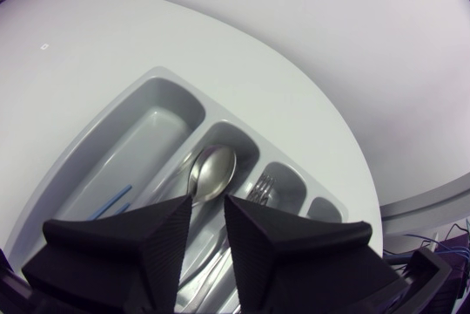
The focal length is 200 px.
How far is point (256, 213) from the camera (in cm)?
6.6
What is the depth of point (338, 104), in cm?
40.6
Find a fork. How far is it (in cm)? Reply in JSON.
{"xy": [262, 185], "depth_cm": 21.0}
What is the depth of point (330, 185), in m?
0.266
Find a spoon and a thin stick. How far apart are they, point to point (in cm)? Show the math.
Spoon: pixel (211, 170), depth ≈ 20.0 cm
Thin stick: pixel (110, 202), depth ≈ 18.9 cm
Difference across the image ≈ 11.6 cm
Depth difference = 20.0 - 18.9 = 1.1 cm
Straight-line distance = sqrt(difference across the image^2 + depth difference^2) = sqrt(11.6^2 + 1.1^2) = 11.7 cm
